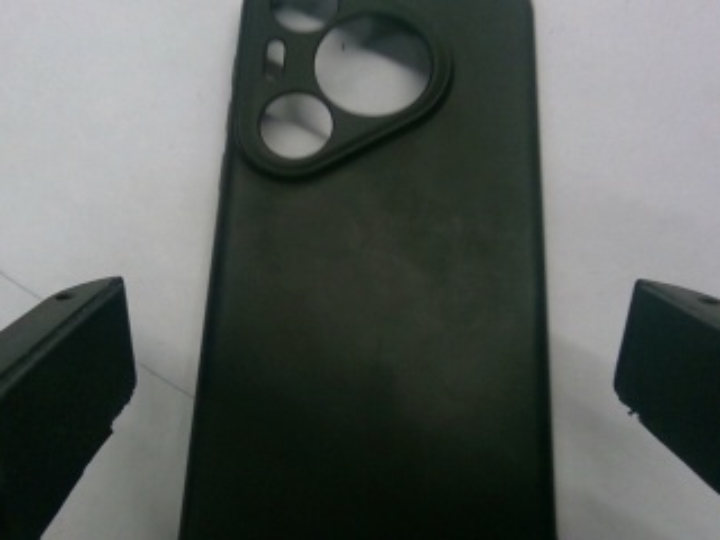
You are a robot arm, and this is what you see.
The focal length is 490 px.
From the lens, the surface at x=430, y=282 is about 11 centimeters away.
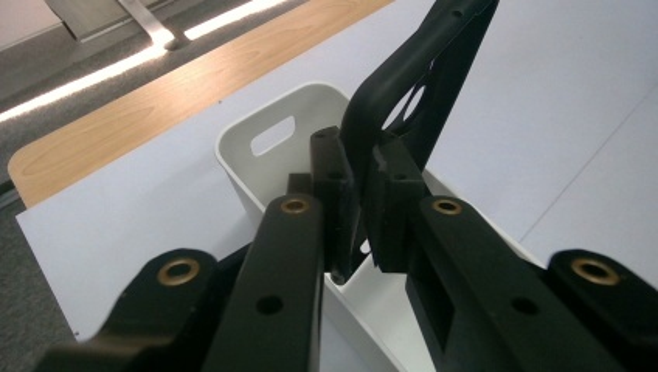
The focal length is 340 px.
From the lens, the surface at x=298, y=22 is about 46 centimeters away.
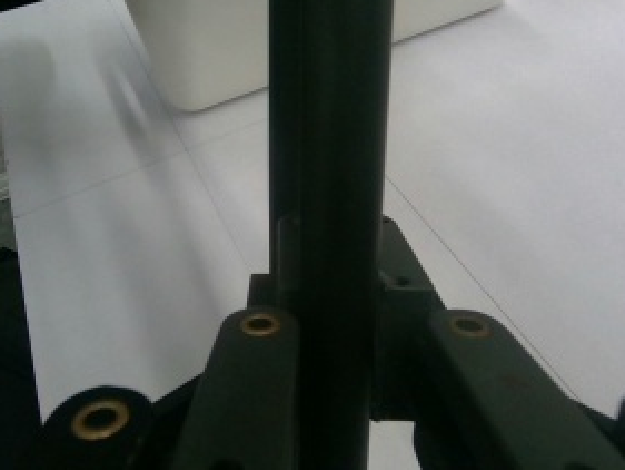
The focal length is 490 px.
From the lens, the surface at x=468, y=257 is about 24 centimeters away.
